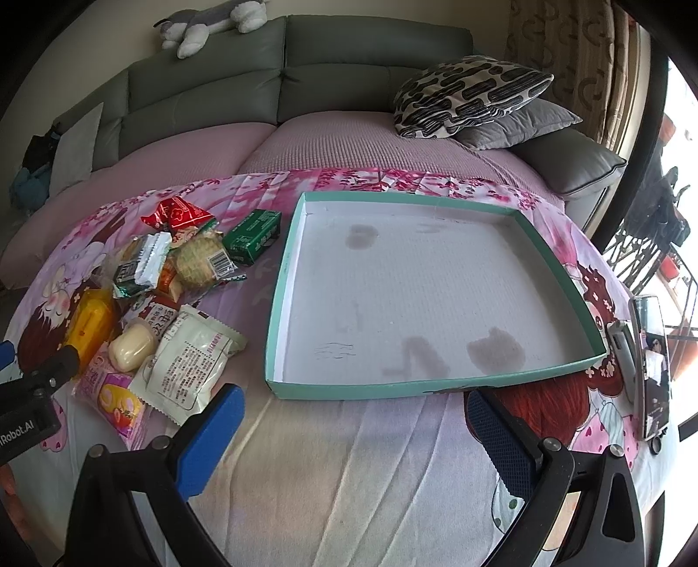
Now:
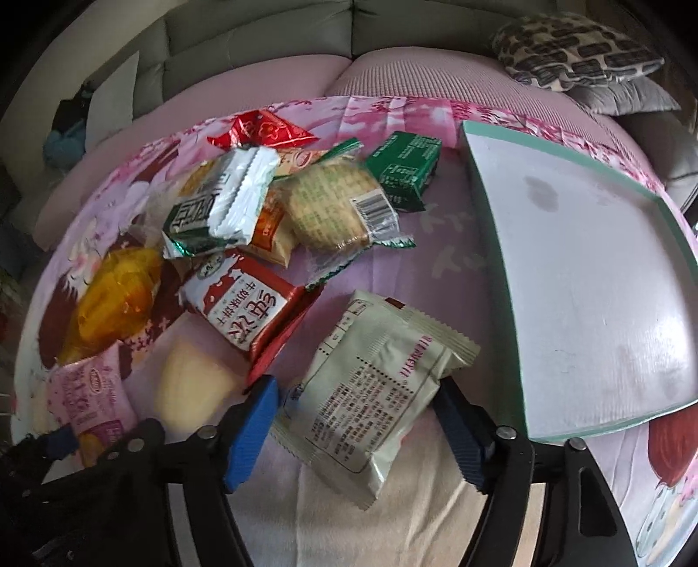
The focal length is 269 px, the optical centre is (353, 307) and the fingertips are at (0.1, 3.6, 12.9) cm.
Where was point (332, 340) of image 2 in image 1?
[171, 332]
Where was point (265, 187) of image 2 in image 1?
[163, 256]
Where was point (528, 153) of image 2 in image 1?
[365, 206]
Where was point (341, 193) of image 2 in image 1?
[202, 255]
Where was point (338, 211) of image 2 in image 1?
[200, 265]
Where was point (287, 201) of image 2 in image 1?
[175, 263]
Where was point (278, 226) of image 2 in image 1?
[173, 278]
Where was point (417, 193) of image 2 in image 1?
[249, 254]
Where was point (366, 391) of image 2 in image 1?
[191, 360]
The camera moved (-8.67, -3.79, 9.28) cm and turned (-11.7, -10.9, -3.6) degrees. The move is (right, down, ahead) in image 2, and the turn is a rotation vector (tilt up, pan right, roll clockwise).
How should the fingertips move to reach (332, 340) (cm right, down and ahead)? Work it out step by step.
Same point in image 1: (171, 332)
Lens distortion: too large to triangulate
Depth by eye ≈ 11.2 cm
Right of the camera = (x − centre x) × depth / focal length = (332 − 353) × 11.2 / 269 = -0.9 cm
Down from the camera = (y − centre y) × depth / focal length = (340 − 307) × 11.2 / 269 = 1.4 cm
From the fingertips = (right, down, depth) − fingertips = (-0.9, 1.4, 11.2) − (0.1, 3.6, 12.9) = (-1.0, -2.2, -1.7) cm
Between the fingers? no
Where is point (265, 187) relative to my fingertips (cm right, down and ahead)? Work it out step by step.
Same point in image 1: (163, 256)
Lens distortion: too large to triangulate
Depth by eye ≈ 11.9 cm
Right of the camera ≈ -4.4 cm
Down from the camera ≈ -6.0 cm
From the fingertips = (right, down, depth) − fingertips = (-4.4, -6.0, 11.9) − (0.1, 3.6, 12.9) = (-4.5, -9.6, -1.0) cm
Between the fingers? no
